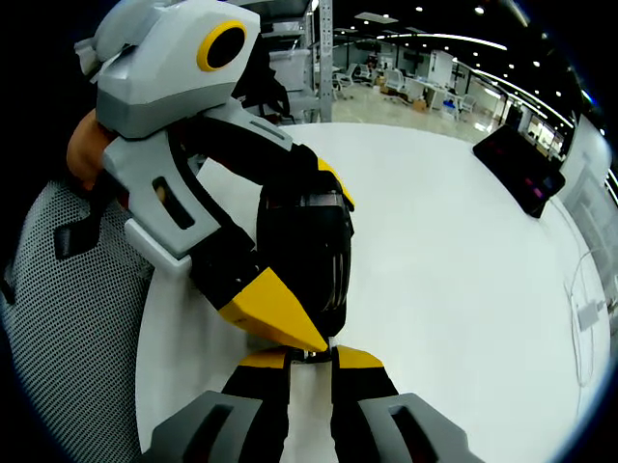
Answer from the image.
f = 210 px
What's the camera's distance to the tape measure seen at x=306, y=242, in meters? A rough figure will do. 0.09 m
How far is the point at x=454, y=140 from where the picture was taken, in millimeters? 368 mm
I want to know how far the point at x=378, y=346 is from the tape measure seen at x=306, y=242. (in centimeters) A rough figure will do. 9 cm
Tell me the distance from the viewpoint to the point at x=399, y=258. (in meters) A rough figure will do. 0.17 m
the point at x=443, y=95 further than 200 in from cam No
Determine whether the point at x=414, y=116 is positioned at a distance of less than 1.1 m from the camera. No
